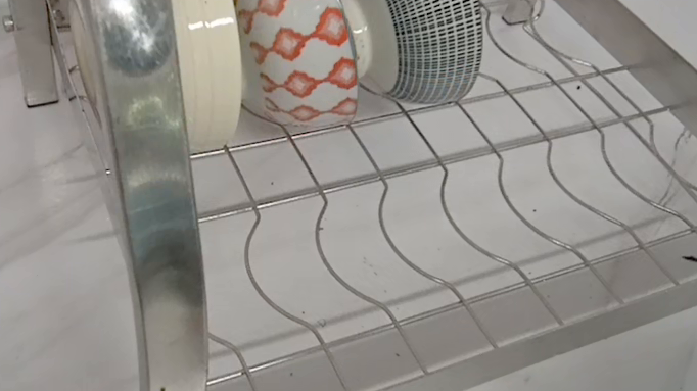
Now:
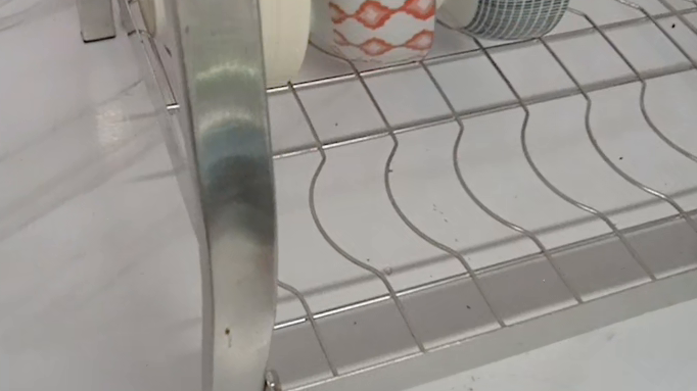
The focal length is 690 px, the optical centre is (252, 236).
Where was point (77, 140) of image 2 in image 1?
[20, 203]
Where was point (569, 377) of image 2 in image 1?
out of view
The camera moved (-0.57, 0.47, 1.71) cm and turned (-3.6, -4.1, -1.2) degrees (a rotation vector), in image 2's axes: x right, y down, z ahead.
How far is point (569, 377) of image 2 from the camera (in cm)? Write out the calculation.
Match in image 1: out of view, so can't triangulate
Depth by eye ≈ 32.0 cm
